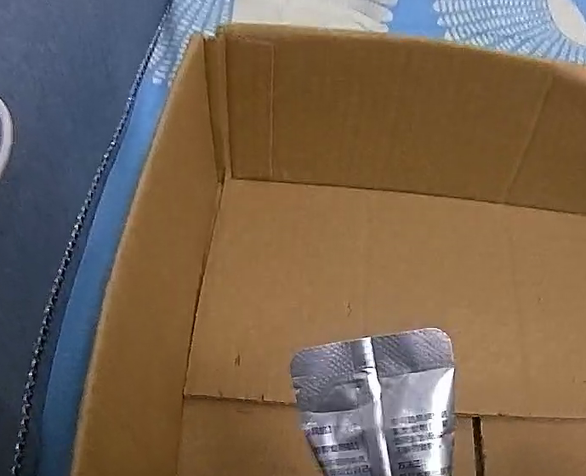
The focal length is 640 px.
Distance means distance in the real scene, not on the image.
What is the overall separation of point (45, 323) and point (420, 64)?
0.217m

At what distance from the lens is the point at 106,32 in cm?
35.8

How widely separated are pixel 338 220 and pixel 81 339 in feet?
0.499

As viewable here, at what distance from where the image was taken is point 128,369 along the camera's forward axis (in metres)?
0.201

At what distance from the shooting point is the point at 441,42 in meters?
0.275

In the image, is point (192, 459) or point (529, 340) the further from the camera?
point (529, 340)

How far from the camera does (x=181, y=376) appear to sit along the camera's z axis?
269 millimetres

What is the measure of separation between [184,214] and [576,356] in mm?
200

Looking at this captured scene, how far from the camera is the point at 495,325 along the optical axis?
30.0cm

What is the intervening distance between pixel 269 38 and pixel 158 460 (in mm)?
187

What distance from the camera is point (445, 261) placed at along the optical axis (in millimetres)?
323

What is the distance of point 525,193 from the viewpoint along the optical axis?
0.339 metres

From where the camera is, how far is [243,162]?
342mm

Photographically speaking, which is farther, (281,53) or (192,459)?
(281,53)

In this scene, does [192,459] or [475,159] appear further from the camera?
[475,159]

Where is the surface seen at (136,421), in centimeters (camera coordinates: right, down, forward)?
(-5.5, 6.0, 20.5)

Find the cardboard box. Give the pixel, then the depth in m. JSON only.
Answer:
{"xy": [584, 144], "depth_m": 0.304}

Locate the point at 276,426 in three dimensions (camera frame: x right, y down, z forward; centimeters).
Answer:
(-0.8, 8.1, 26.8)
